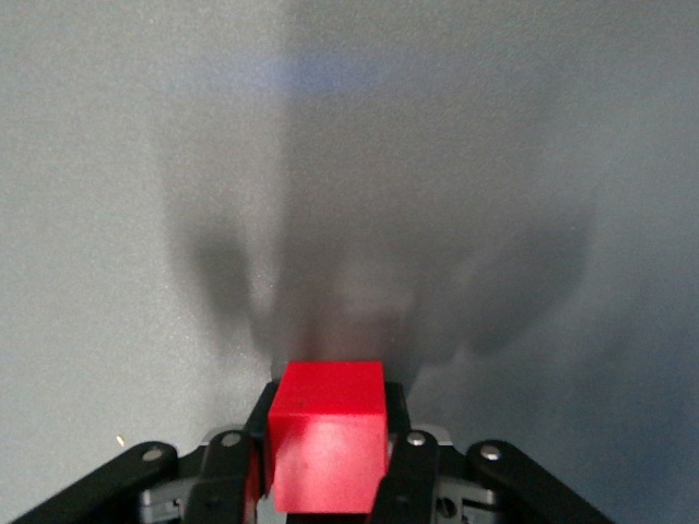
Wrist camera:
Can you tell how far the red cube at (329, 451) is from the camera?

5 inches, roughly.

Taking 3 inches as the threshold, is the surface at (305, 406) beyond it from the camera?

Yep.

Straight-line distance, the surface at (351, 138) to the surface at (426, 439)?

Estimated: 3 inches.

